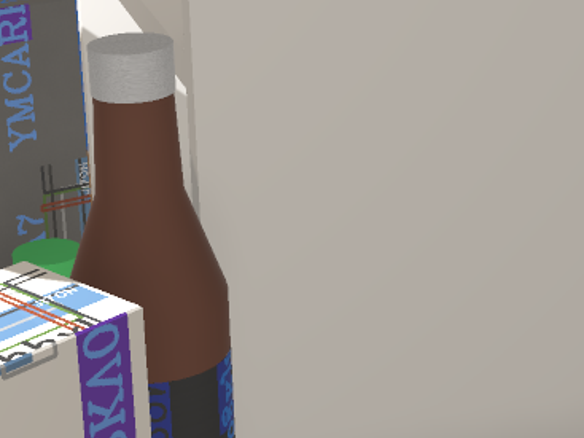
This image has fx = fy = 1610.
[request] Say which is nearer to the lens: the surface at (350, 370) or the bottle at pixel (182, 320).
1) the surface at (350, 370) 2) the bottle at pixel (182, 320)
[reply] 2
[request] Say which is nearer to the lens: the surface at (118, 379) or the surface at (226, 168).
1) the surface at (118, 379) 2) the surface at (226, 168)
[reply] 1
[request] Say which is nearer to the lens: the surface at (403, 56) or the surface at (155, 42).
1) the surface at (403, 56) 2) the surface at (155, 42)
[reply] 2
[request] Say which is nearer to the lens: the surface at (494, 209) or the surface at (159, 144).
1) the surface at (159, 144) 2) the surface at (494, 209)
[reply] 1
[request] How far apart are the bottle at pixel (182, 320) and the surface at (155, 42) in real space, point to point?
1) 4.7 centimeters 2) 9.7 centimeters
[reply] 2
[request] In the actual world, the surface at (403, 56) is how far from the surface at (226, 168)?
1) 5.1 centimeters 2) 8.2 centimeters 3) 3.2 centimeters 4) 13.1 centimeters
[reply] 2
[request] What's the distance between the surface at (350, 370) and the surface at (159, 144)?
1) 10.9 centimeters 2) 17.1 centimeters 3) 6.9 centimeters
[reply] 2
